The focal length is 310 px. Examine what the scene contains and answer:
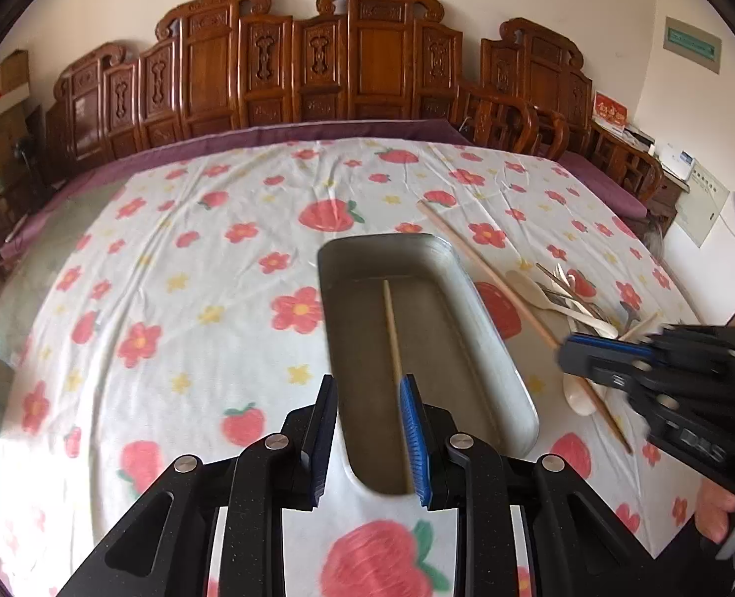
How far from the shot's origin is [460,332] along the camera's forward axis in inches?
10.37

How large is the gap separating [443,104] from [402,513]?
1.38 metres

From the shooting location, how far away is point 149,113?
2.904 feet

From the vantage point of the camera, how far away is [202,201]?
41.2cm

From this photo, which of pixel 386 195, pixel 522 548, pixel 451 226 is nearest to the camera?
pixel 522 548

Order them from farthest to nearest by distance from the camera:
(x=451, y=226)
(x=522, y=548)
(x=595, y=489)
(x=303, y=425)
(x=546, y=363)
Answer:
(x=451, y=226) > (x=546, y=363) > (x=595, y=489) > (x=522, y=548) > (x=303, y=425)

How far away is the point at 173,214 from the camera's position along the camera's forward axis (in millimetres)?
391

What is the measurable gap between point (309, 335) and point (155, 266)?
23.1 centimetres

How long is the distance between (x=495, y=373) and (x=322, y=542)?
0.566 feet

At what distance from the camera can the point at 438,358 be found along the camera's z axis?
250 mm

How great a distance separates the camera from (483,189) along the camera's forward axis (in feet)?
1.56

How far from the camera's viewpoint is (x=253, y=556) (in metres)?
0.04

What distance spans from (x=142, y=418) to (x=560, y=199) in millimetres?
719

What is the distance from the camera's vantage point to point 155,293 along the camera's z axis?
11.15 inches

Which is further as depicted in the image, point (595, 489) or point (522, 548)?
point (595, 489)

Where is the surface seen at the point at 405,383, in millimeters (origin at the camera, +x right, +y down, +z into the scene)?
(15, 34, 117)

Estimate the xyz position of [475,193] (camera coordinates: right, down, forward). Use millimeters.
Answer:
(177, -173, 460)

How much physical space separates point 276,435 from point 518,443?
17.0cm

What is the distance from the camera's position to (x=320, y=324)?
10.59 inches

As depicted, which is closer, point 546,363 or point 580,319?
point 546,363

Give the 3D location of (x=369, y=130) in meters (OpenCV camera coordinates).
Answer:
(0.007, -0.598, 0.970)

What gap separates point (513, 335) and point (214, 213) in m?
0.41

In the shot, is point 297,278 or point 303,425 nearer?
point 303,425
